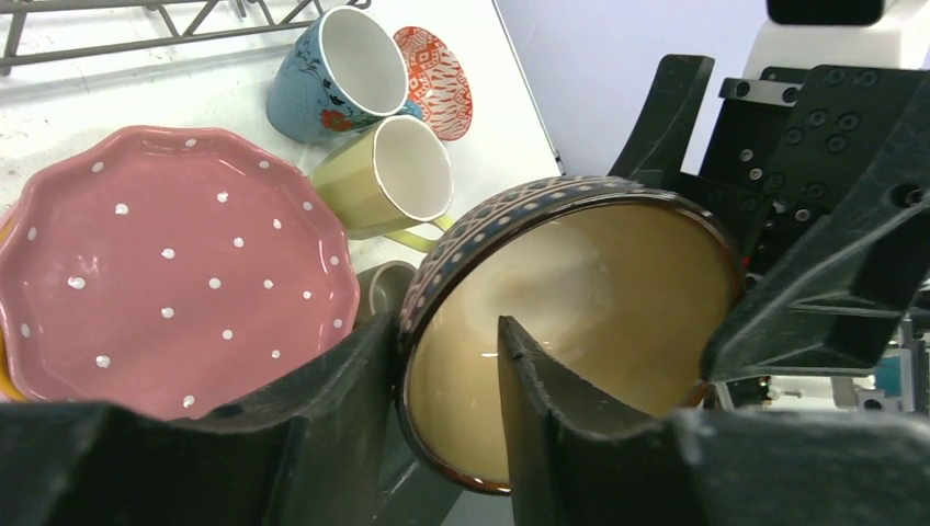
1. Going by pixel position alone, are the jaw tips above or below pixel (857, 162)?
below
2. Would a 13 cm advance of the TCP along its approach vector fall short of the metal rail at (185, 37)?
yes
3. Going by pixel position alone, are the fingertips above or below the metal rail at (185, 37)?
below
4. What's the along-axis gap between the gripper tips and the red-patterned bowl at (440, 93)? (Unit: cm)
~40.3 cm
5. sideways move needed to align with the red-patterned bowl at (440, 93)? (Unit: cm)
2.4 cm left
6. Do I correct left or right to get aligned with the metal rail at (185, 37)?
left
